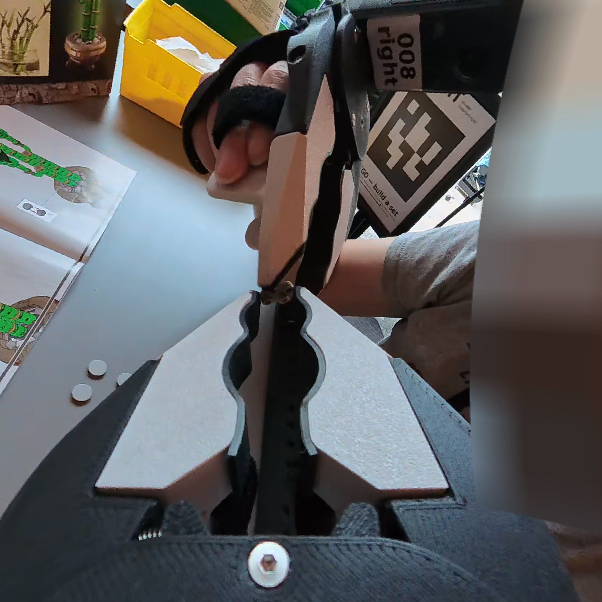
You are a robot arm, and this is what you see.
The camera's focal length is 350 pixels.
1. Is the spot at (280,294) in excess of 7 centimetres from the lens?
Yes
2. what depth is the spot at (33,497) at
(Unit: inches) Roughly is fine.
2 inches
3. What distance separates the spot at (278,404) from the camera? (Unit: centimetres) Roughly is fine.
39 centimetres
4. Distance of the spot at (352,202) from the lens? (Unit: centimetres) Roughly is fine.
22 centimetres
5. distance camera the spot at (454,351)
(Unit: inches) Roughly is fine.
15 inches
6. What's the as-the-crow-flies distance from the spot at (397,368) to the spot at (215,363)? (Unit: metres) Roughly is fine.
0.05 metres
